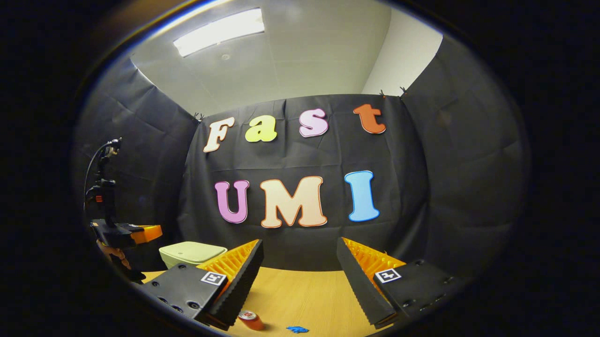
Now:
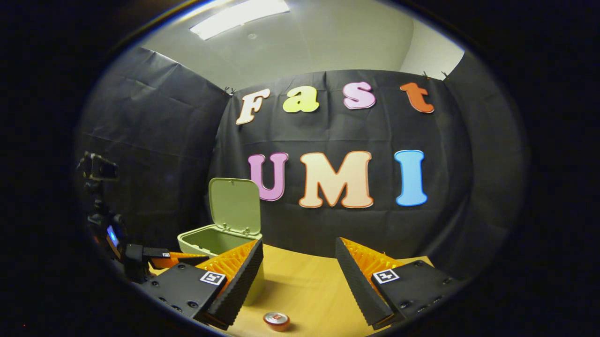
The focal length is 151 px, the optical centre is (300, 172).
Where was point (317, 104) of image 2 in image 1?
[275, 133]
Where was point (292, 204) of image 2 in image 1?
[255, 225]
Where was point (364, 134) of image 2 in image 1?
[317, 160]
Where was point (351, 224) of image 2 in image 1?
[310, 240]
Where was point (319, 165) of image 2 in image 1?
[277, 190]
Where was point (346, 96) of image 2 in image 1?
[301, 124]
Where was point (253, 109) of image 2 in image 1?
[219, 138]
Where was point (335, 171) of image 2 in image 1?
[291, 195]
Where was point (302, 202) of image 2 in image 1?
[263, 223]
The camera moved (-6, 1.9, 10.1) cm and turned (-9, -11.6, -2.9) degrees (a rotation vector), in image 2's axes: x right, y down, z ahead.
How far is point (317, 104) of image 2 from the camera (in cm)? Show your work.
Match in image 1: (275, 133)
Lens distortion: too large to triangulate
Estimated depth: about 84.1 cm
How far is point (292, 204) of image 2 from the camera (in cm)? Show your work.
Match in image 1: (255, 225)
Lens distortion: too large to triangulate
Estimated depth: about 74.8 cm
